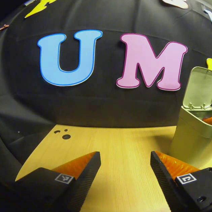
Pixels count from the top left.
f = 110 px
Query: Give the depth of the spot at column 180, row 150 relative to the camera. (Unit: cm) Number only.
Result: 32.5
Query: Give the depth of the table seen at column 117, row 149 relative to the camera. (Unit: cm) Number only.
Result: 49.9
Query: Give the depth of the spot at column 126, row 77 relative to the camera. (Unit: cm) Number only.
Result: 48.1
Query: Give the depth of the spot at column 110, row 136 relative to the camera. (Unit: cm) Number only.
Result: 60.2
